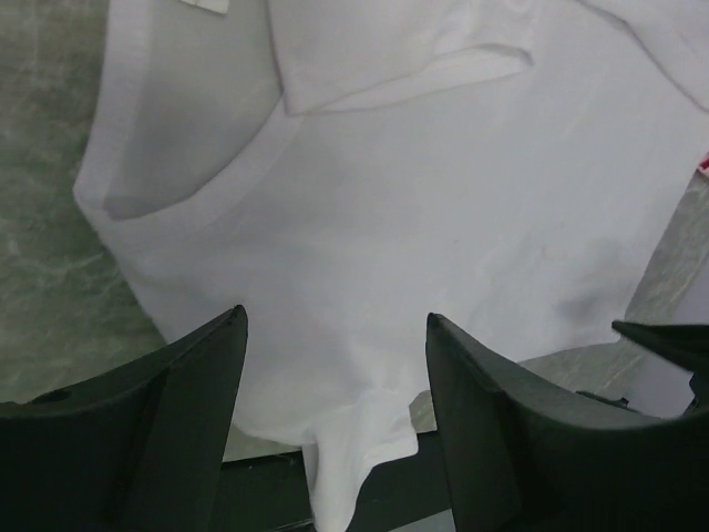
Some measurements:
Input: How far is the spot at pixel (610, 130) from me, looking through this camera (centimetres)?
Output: 35.1 centimetres
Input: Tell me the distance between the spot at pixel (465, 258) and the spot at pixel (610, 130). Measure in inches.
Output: 6.7 inches
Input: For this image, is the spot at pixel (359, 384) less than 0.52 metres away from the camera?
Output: yep
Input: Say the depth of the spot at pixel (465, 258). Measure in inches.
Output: 12.5 inches
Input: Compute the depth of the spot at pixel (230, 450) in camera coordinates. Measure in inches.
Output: 10.7 inches
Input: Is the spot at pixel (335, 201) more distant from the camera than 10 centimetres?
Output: yep
